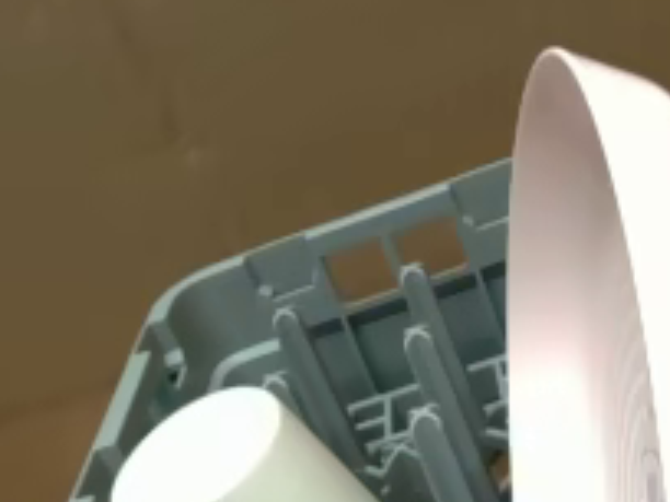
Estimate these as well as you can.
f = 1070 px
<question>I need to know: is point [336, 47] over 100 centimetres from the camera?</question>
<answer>nope</answer>
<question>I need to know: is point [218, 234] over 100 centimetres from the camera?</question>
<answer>nope</answer>
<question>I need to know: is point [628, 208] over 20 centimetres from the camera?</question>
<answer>nope</answer>
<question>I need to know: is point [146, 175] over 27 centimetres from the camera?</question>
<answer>yep</answer>
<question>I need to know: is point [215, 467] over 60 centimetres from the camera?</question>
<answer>nope</answer>
